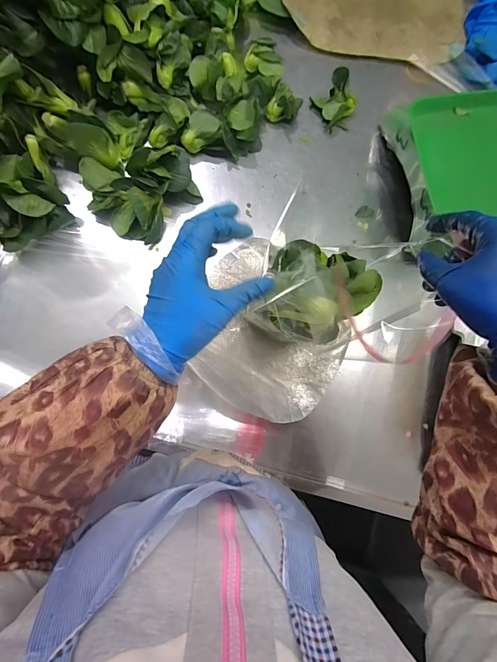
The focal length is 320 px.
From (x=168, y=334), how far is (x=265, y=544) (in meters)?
0.176

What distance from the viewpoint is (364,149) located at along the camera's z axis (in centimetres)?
59.5

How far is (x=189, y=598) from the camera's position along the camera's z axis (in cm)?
19.0

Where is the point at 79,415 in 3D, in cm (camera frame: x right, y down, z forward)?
(-11.9, 5.9, 22.6)

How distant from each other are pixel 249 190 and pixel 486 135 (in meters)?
0.378

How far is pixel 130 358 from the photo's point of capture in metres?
0.243

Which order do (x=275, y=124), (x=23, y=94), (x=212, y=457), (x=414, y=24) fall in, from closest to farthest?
(x=212, y=457)
(x=23, y=94)
(x=275, y=124)
(x=414, y=24)

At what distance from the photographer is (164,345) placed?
23.8 cm

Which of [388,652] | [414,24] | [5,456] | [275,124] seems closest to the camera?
[388,652]

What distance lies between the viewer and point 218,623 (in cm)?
17.7

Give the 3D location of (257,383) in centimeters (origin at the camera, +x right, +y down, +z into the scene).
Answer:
(1.5, 8.1, 49.6)

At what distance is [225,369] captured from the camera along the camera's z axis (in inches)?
19.05

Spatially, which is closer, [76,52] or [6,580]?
[6,580]

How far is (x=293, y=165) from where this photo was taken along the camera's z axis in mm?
568

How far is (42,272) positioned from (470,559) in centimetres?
59.3

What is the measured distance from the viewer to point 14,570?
0.231m

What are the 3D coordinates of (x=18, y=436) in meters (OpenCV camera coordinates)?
(-0.158, 0.072, 0.220)

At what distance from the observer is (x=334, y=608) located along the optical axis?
0.213m

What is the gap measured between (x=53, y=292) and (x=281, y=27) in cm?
62.8

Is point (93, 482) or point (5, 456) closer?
point (5, 456)

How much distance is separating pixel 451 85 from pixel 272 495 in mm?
763

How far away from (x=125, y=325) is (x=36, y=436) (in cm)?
9.6

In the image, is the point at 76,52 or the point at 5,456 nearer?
the point at 5,456
